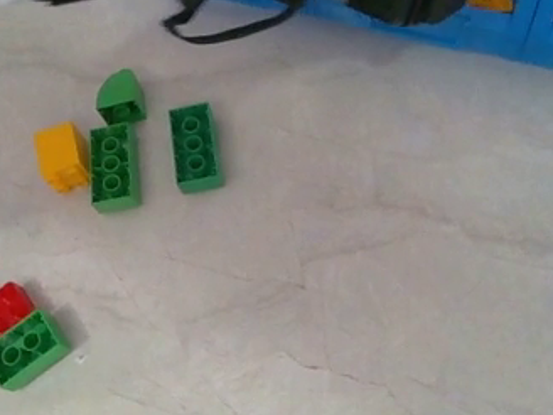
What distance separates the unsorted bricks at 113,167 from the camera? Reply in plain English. The distance from the camera to the unsorted bricks at 113,167 is 49.5 cm.
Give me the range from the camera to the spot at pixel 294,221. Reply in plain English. The camera is separated from the spot at pixel 294,221 by 47.5 cm.
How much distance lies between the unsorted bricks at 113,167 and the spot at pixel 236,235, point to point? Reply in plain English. The direct distance between the unsorted bricks at 113,167 and the spot at pixel 236,235 works out to 10.8 cm.
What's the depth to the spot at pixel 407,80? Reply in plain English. The depth of the spot at pixel 407,80 is 50.9 cm.
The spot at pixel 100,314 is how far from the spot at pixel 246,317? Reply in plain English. The 3D distance between the spot at pixel 246,317 and the spot at pixel 100,314 comes to 10.5 cm.
